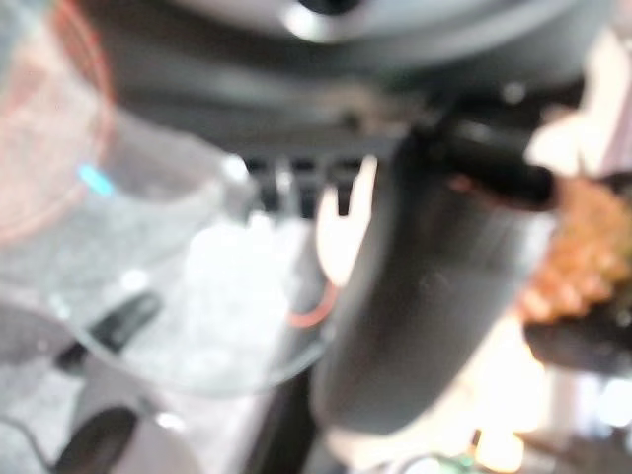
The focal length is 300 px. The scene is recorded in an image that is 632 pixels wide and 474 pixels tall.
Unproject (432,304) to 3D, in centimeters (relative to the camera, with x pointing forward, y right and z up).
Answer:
(6.5, 2.2, -1.2)

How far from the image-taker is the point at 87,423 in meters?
0.27

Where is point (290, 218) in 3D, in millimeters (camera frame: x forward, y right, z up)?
(152, -20, 15)

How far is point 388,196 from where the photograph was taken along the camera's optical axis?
2.66 inches

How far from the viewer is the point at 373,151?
73mm

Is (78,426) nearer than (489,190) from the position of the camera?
No

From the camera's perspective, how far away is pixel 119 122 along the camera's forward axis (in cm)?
22.1

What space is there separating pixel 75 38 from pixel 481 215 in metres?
0.07

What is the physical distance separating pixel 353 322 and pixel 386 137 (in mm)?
49

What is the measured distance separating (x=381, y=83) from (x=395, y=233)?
0.03 meters

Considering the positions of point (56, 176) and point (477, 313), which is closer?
point (477, 313)

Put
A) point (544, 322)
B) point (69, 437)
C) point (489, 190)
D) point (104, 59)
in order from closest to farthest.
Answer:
point (104, 59) → point (489, 190) → point (544, 322) → point (69, 437)

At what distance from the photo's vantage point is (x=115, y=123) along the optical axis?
0.22 metres

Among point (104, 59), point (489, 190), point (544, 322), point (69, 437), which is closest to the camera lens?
point (104, 59)

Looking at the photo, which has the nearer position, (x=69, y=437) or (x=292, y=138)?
(x=292, y=138)

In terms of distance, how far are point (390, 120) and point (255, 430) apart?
944 mm

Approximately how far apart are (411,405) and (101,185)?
253 millimetres

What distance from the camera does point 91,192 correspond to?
0.22 metres

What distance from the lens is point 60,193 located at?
206 millimetres

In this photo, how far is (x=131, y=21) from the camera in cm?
3.5

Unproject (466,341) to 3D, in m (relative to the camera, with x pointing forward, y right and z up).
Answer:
(0.068, 0.031, -0.021)

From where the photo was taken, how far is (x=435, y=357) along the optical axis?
74mm

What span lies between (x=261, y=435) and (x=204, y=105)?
0.96 metres
